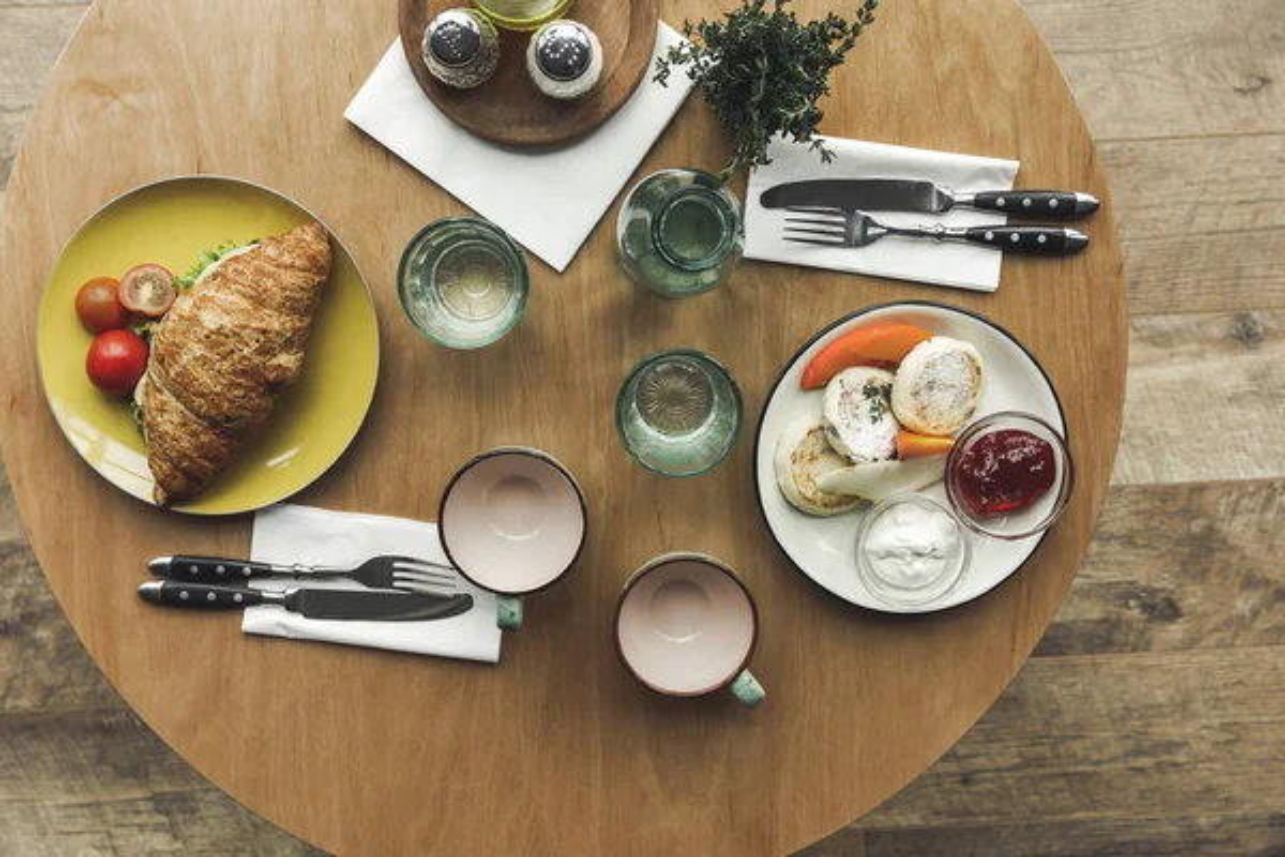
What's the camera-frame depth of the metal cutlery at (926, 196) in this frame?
Roughly 93.8 cm.
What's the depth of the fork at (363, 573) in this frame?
Roughly 93.9 cm.
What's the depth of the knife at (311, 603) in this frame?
Roughly 93.6 cm.
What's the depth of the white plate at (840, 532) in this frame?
Roughly 93.7 cm.
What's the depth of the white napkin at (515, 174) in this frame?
Roughly 94.0 cm.
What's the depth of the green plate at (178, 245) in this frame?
Roughly 94.1 cm.
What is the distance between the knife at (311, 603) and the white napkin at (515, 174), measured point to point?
Roughly 31.0 cm.
